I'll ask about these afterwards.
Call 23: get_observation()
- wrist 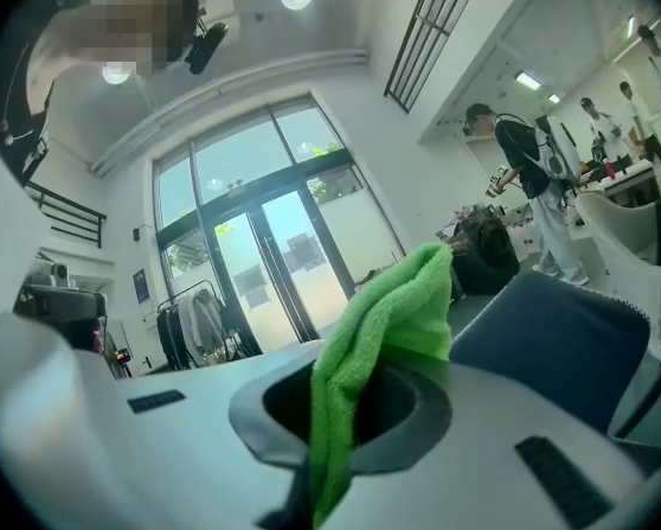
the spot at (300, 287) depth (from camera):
2.38m.
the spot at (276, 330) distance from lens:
2.32m.
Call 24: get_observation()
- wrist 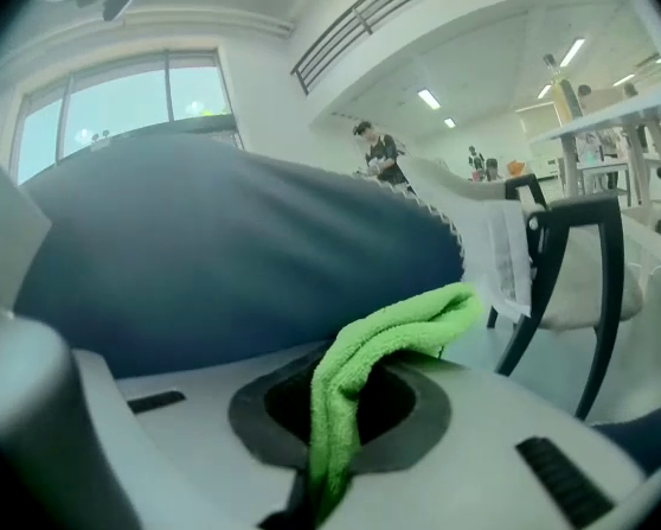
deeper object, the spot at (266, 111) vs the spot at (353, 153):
The spot at (353, 153).
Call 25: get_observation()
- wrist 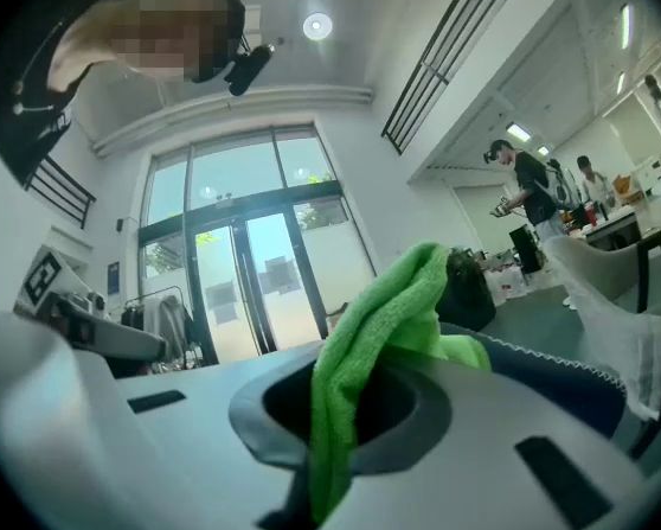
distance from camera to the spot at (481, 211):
2.98m.
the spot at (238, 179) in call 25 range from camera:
2.65m.
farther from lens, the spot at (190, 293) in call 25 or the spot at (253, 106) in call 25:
The spot at (253, 106) in call 25.
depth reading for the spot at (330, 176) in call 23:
2.56m.
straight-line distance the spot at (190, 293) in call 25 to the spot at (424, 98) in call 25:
4.37m.
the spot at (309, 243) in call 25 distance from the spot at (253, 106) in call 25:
2.99m.
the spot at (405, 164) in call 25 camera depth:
2.61m.
